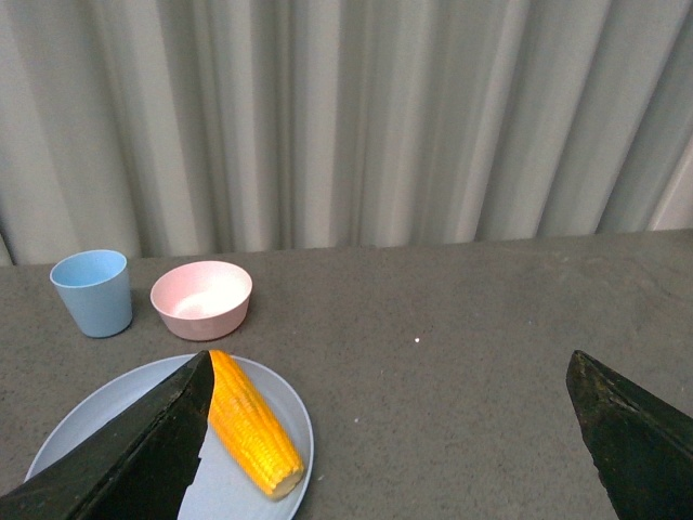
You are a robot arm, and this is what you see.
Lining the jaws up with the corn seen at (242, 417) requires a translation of 9.7 centimeters to the left and 22.4 centimeters down.
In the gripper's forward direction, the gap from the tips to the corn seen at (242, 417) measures 17.4 centimeters.
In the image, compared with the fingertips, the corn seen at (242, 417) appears lower.
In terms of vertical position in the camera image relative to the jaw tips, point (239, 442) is further down.
